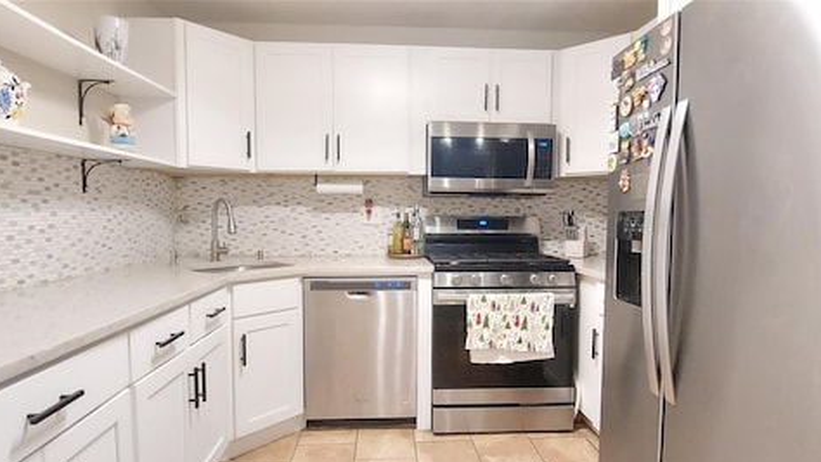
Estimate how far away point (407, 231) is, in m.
2.842
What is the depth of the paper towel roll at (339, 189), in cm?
276.9
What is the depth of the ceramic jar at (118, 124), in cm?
186.6
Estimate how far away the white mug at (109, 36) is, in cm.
183.2
